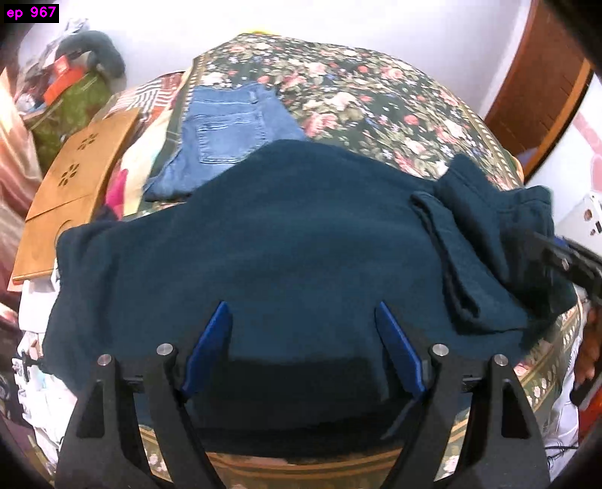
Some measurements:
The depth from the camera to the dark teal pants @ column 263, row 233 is 0.161 meters.
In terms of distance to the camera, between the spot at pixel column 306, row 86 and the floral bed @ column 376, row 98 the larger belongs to the spot at pixel column 306, row 86.
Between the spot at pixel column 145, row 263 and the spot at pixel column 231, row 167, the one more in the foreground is the spot at pixel column 145, row 263.
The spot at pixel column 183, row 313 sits 0.136 meters from the camera.
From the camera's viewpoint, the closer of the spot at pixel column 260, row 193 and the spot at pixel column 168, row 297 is the spot at pixel column 168, row 297.
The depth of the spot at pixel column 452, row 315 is 0.121 meters.
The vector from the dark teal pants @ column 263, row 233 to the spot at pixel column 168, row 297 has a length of 0.086 meters.
